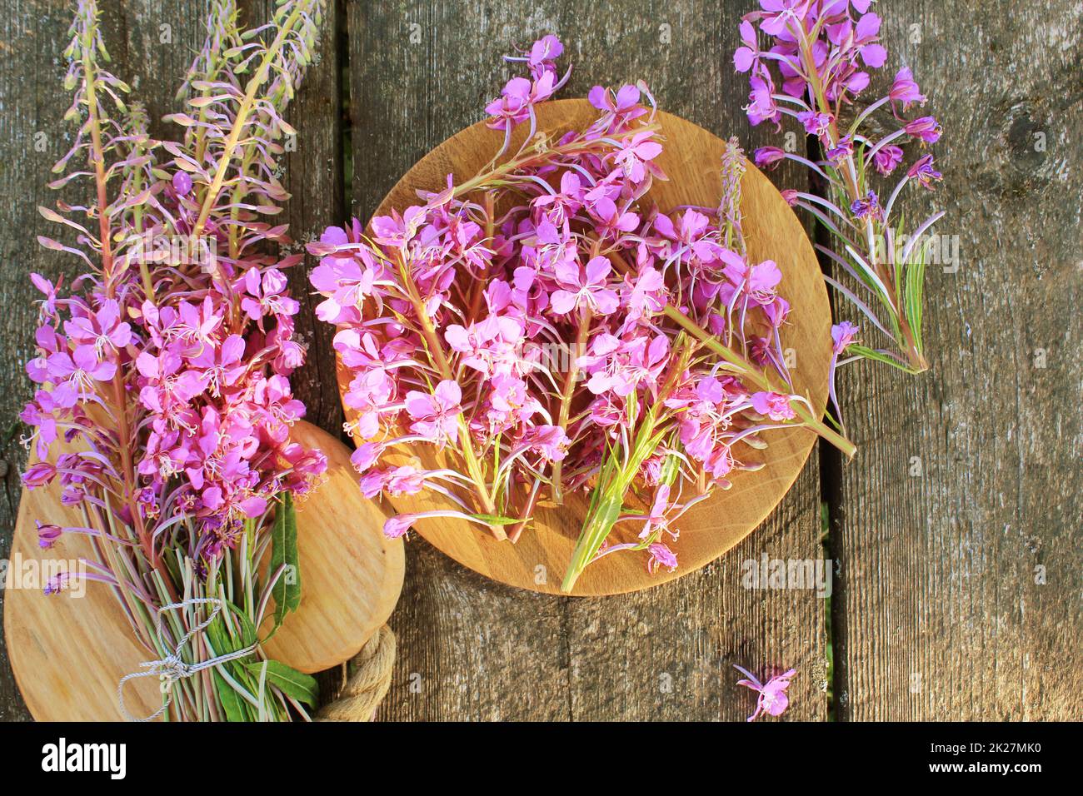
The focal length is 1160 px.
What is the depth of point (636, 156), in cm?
61.5
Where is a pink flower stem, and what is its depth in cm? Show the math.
Location: (855, 193)
Edges: (800, 24), (920, 371)
Size in pixels = sqrt((920 - 800)^2 + (371 - 24)^2) = 367 px
Physical size ≈ 21.3 cm
Distance = focal length * physical size / size in pixels = 1160 * 21.3 / 367 = 67.3 cm
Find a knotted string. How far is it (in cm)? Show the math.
Location: (174, 659)
Edges: (125, 717), (221, 601)
Size in pixels = sqrt((221 - 125)^2 + (717 - 601)^2) = 151 px
Physical size ≈ 8.1 cm
Distance = focal length * physical size / size in pixels = 1160 * 8.1 / 151 = 62.2 cm
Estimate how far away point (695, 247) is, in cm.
61.9
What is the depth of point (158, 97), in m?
0.706
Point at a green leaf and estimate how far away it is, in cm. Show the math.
Location: (286, 558)
Edges: (281, 624), (285, 493)
Size in pixels = sqrt((285 - 281)^2 + (624 - 493)^2) = 131 px
Physical size ≈ 7.3 cm
Distance = focal length * physical size / size in pixels = 1160 * 7.3 / 131 = 64.6 cm
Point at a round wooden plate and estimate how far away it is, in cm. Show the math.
Location: (746, 490)
Edges: (602, 594), (693, 126)
Size in pixels = sqrt((693 - 602)^2 + (594 - 126)^2) = 477 px
Physical size ≈ 27.2 cm
Distance = focal length * physical size / size in pixels = 1160 * 27.2 / 477 = 66.1 cm
